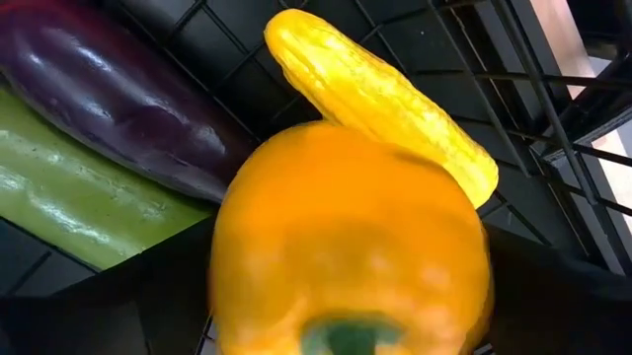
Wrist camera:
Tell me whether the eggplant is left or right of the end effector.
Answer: Left.
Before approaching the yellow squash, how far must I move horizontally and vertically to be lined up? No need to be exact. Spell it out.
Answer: Two centimetres right and four centimetres up.
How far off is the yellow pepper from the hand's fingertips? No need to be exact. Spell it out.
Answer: Four centimetres.
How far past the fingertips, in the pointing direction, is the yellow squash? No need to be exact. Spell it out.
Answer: Three centimetres.
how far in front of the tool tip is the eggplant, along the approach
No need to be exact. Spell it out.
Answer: Two centimetres.
